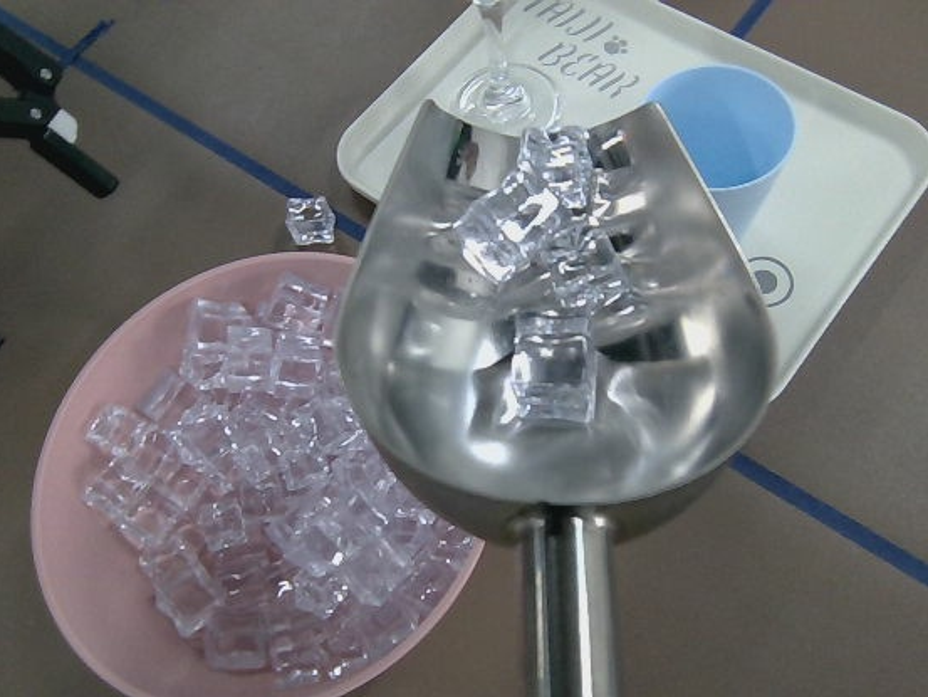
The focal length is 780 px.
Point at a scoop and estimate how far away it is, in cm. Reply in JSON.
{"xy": [423, 336], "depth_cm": 17.5}
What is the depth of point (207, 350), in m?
0.371
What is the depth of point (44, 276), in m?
0.486
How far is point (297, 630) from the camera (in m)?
0.337
